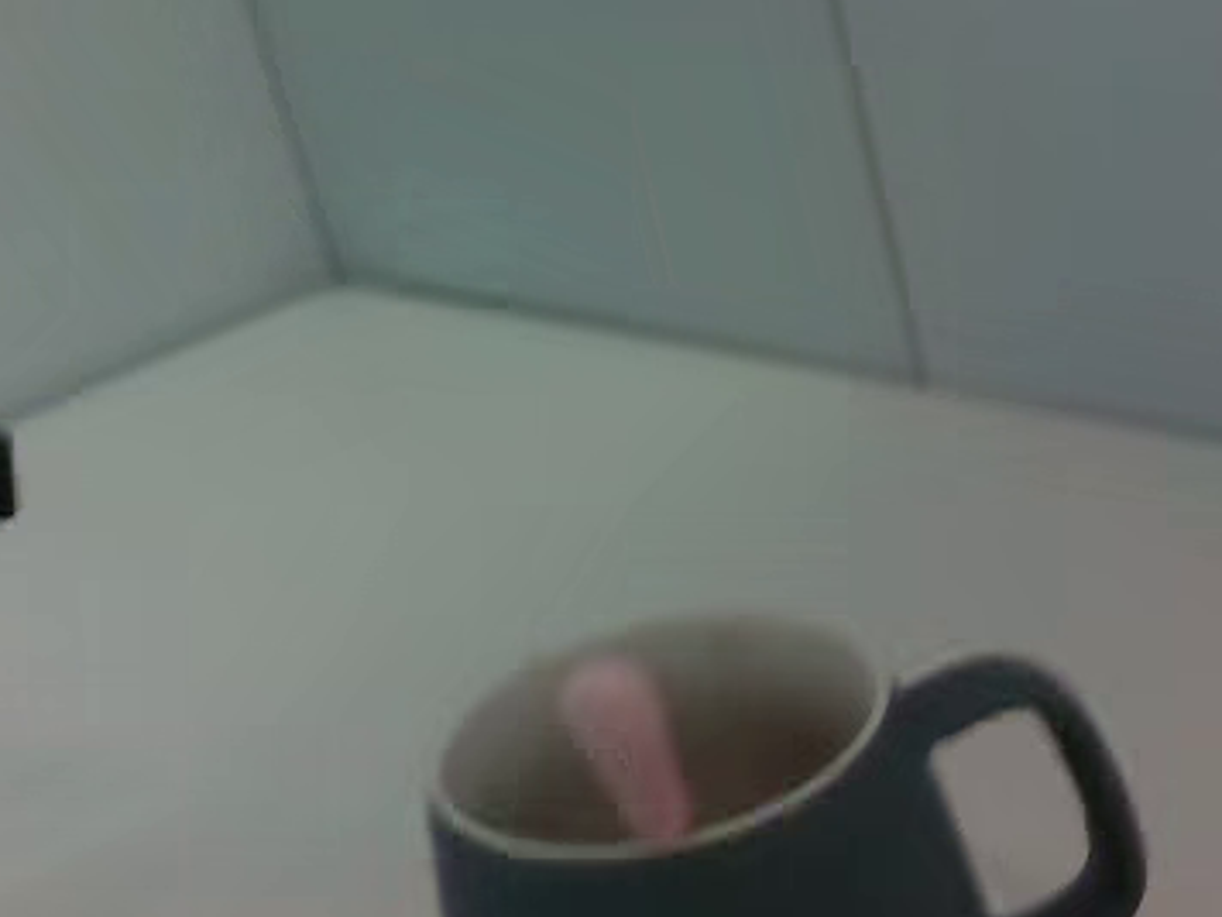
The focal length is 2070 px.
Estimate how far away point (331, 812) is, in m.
0.53
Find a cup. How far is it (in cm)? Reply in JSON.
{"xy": [760, 877], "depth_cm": 31.1}
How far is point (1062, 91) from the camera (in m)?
0.59
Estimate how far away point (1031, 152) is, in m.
0.61
